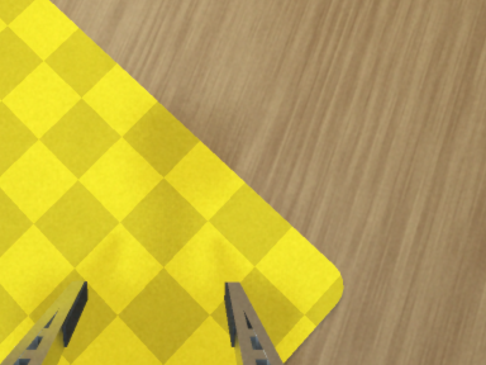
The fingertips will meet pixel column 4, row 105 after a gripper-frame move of 3.9 inches to the left, 1.9 inches up and 4.8 inches forward.
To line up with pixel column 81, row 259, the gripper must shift left.
